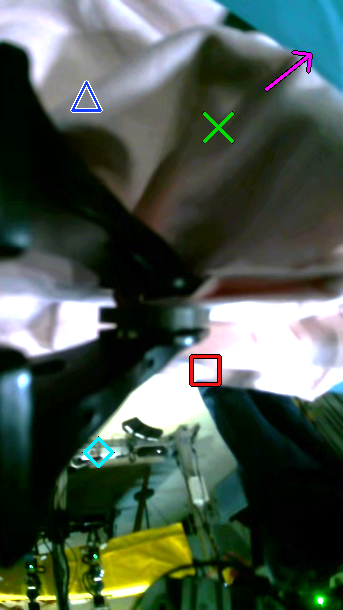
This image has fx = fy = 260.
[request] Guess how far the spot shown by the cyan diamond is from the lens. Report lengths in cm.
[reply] ~185.7 centimetres
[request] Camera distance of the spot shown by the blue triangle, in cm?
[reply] ~9.6 centimetres
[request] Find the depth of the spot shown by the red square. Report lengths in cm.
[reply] ~23.8 centimetres
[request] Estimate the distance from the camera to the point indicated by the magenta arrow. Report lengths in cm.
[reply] ~11.3 centimetres
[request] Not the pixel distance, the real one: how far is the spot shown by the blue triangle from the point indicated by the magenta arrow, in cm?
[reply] ~10.2 centimetres
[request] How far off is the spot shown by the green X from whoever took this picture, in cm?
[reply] ~10.9 centimetres
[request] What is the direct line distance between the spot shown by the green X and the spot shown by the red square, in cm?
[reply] ~18.6 centimetres
